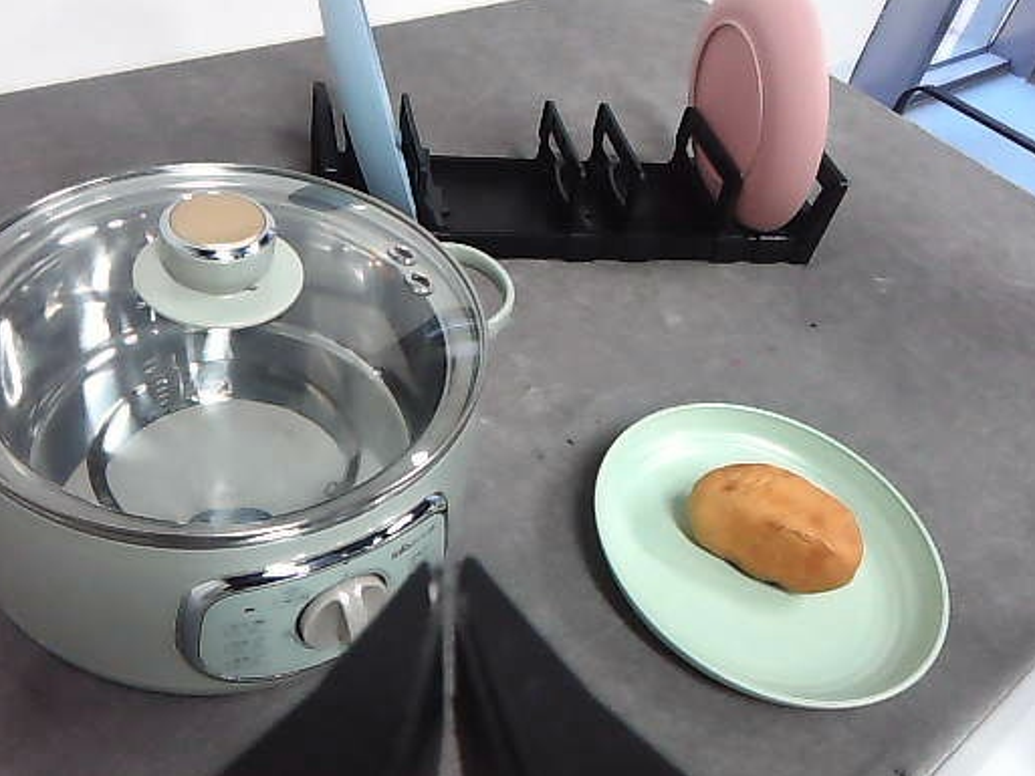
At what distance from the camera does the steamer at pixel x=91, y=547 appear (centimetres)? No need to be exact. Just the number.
34
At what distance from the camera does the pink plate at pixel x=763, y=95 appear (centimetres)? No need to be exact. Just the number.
65
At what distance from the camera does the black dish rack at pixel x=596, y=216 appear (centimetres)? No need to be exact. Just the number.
73
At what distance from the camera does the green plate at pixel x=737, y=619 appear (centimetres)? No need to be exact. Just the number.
51
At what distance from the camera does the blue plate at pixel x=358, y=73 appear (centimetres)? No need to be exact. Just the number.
56
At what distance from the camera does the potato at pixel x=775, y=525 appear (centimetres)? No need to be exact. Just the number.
50
